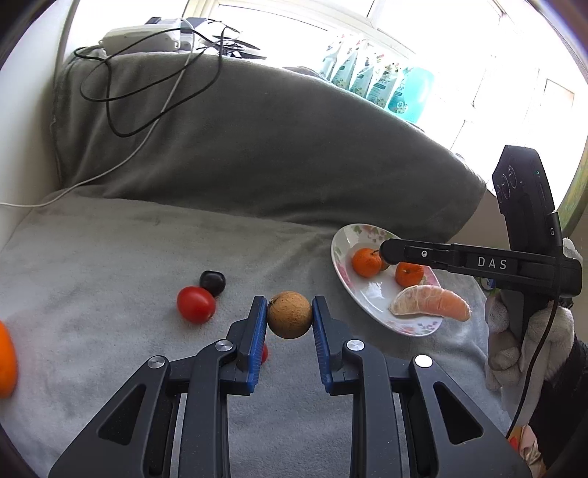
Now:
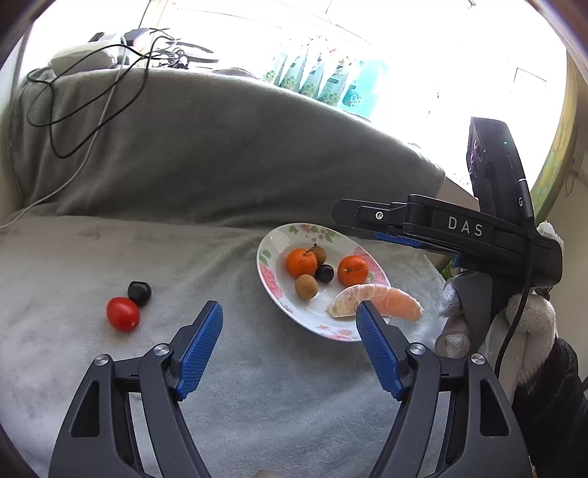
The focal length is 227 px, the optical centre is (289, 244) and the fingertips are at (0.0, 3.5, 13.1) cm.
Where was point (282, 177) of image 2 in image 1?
[348, 177]
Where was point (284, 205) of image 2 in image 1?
[344, 205]
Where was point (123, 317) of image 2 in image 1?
[197, 307]
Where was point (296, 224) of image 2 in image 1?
[360, 225]
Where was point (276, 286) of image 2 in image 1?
[349, 282]
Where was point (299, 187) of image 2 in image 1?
[362, 189]
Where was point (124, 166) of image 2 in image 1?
[189, 152]
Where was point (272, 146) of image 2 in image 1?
[343, 147]
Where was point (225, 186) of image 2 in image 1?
[293, 182]
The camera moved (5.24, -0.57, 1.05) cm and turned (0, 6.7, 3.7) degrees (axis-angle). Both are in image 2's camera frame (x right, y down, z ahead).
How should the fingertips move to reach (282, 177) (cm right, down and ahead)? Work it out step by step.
Same point in image 1: (348, 177)
Lens distortion: too large to triangulate
Depth ≈ 31.5 cm
Right of the camera ≈ -1.0 cm
Down from the camera ≈ -9.7 cm
From the fingertips = (right, down, depth) - fingertips = (-1.0, -9.7, 31.5) - (0.0, 3.5, 13.1) = (-1.0, -13.2, 18.4) cm
If I closed now, would that point be between the fingertips? no
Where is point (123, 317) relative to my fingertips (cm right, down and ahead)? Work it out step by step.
Same point in image 1: (197, 307)
Lens distortion: too large to triangulate
Depth ≈ 14.3 cm
Right of the camera ≈ -13.8 cm
Down from the camera ≈ 6.0 cm
From the fingertips = (right, down, depth) - fingertips = (-13.8, 6.0, 14.3) - (0.0, 3.5, 13.1) = (-13.8, 2.5, 1.2) cm
If I closed now, would that point be between the fingertips? no
